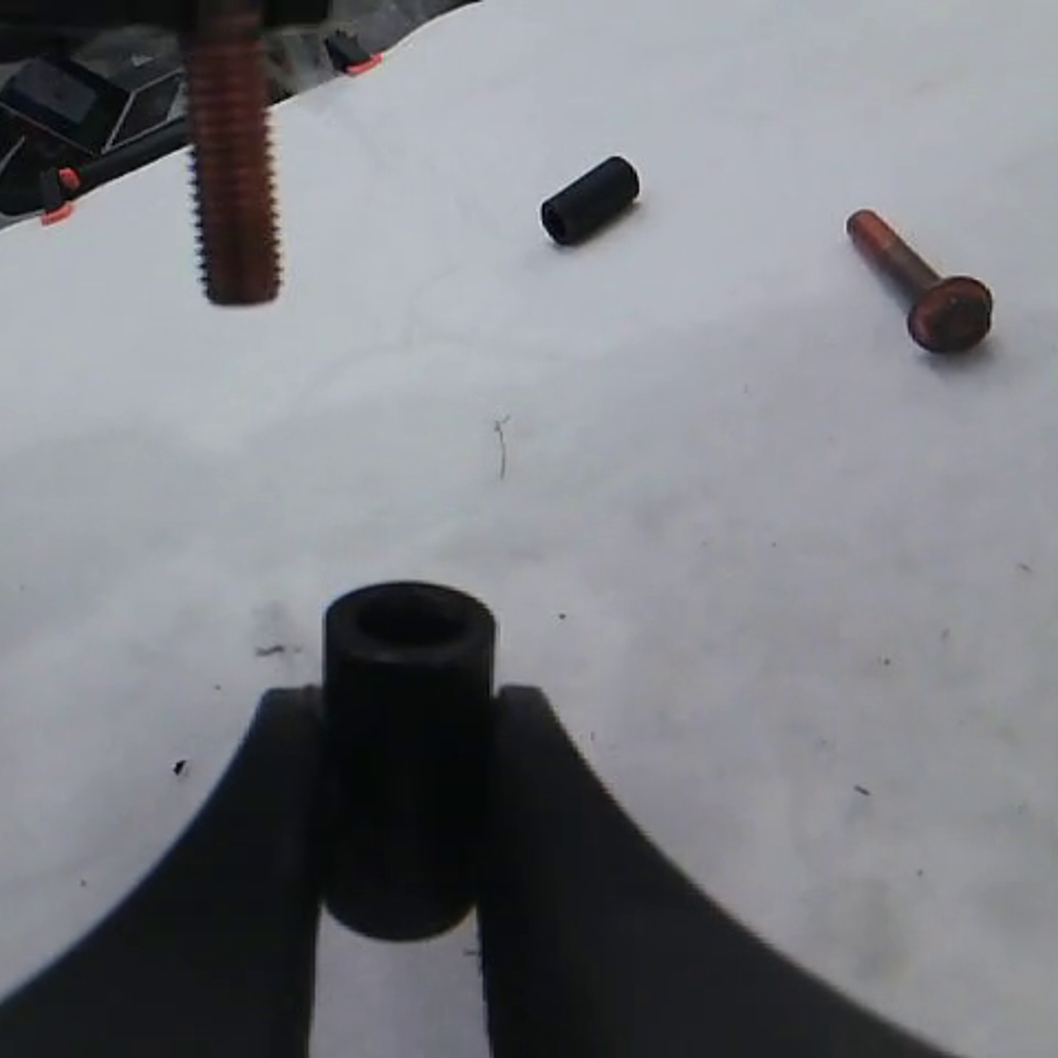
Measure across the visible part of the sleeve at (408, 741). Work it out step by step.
Physical size ≈ 3.6 cm
Opposite edges: (408, 583), (408, 940)
Apparent size = 940 - 583 = 357 px
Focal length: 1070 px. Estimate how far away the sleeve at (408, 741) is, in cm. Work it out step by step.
Distance from the camera = focal length · physical size / apparent size = 1070 · 3.6 / 357 = 10.8 cm
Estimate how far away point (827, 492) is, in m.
0.258
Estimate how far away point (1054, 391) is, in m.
0.260
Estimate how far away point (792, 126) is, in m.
0.402
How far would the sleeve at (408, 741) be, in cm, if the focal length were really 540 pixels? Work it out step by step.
Distance from the camera = focal length · physical size / apparent size = 540 · 3.6 / 357 = 5.4 cm
